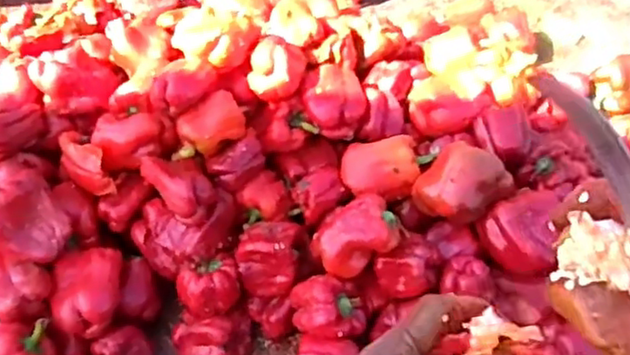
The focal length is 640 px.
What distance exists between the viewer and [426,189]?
2.577 ft

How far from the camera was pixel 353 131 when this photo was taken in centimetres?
84.5

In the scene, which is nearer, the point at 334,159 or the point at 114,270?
the point at 114,270

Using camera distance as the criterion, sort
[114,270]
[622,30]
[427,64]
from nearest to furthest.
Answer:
[114,270]
[427,64]
[622,30]

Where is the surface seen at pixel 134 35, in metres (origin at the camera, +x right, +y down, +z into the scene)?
(-0.240, -0.189, 0.832)

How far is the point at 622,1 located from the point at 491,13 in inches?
11.06

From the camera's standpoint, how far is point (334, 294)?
0.77 m

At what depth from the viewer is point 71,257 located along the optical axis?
772 mm

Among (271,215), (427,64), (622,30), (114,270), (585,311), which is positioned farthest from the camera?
(622,30)

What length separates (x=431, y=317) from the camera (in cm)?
33.5

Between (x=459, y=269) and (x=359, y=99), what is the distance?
0.25 m

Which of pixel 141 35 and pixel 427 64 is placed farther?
pixel 427 64

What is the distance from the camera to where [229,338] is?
2.578ft

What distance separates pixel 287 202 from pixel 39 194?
307 millimetres

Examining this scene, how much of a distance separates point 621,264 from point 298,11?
65.5 centimetres

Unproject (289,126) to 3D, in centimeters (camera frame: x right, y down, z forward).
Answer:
(-3.4, -6.7, 83.7)

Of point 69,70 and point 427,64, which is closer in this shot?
point 69,70

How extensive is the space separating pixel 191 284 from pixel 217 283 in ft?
0.10

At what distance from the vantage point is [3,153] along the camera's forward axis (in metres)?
0.74

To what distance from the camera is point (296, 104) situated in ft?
2.76

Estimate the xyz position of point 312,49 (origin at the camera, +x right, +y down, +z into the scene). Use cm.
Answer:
(-0.4, -17.1, 85.9)

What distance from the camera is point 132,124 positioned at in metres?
0.76

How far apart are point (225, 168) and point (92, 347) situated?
26.5cm
